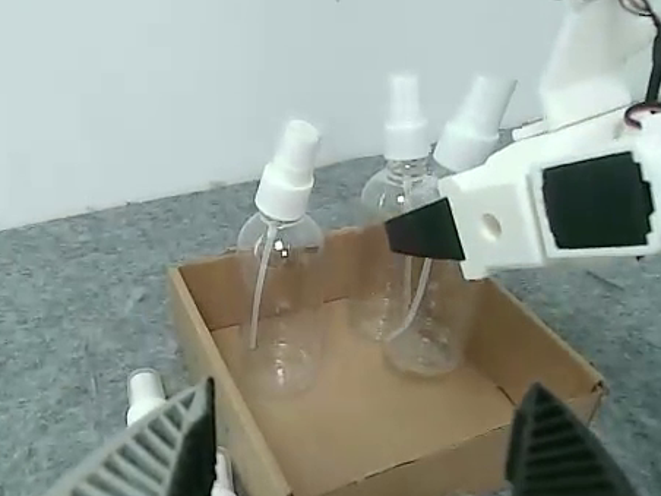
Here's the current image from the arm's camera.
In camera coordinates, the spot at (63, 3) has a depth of 49 cm.
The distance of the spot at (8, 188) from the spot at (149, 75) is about 15 cm.
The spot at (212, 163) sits 62 cm from the camera.
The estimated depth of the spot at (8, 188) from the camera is 54 cm.
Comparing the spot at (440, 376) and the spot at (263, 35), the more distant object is the spot at (263, 35).
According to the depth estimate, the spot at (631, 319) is 49 cm from the camera.
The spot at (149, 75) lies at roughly 55 cm from the camera.
